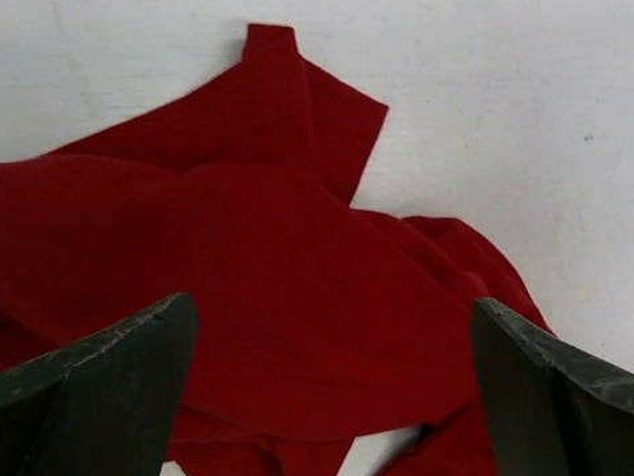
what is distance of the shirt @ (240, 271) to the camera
0.265 metres

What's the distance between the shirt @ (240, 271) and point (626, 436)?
0.217 metres

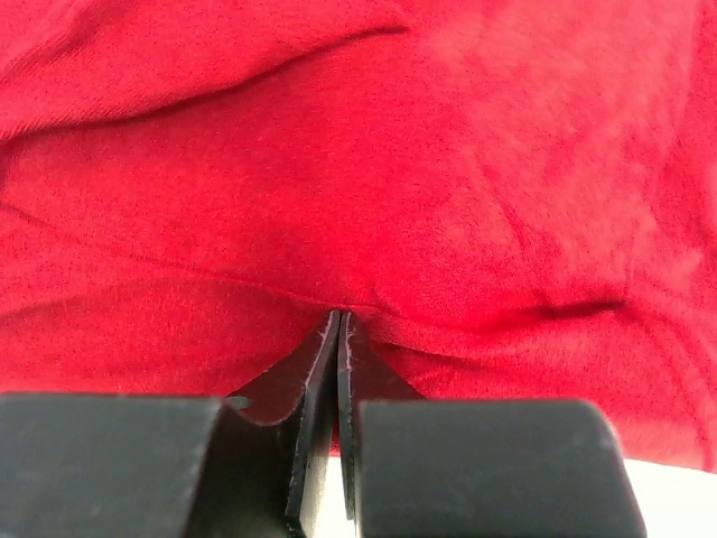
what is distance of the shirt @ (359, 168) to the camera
0.131 metres

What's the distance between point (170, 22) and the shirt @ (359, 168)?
0.064 metres

